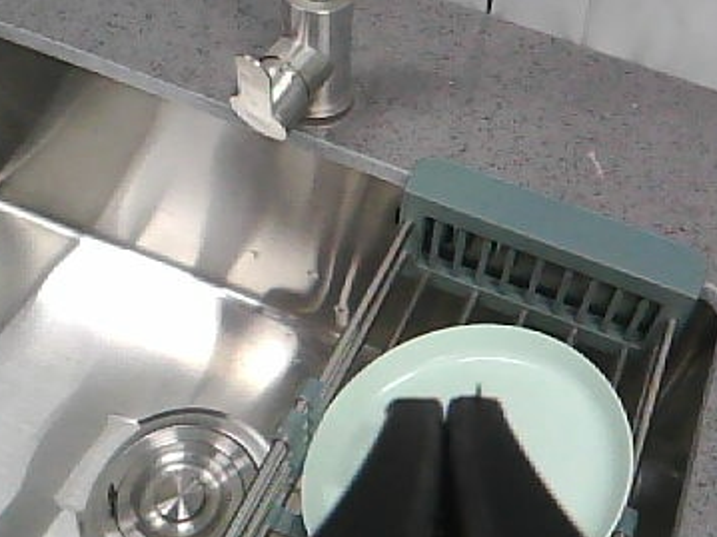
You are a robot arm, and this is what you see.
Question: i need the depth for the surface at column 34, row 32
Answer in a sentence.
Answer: In camera coordinates, the surface at column 34, row 32 has a depth of 68.2 cm.

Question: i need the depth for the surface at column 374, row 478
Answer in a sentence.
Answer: In camera coordinates, the surface at column 374, row 478 has a depth of 9.6 cm.

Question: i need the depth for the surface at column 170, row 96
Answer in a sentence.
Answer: In camera coordinates, the surface at column 170, row 96 has a depth of 66.3 cm.

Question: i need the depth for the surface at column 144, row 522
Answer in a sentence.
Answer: In camera coordinates, the surface at column 144, row 522 has a depth of 70.4 cm.

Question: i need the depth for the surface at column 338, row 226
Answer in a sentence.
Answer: In camera coordinates, the surface at column 338, row 226 has a depth of 68.6 cm.

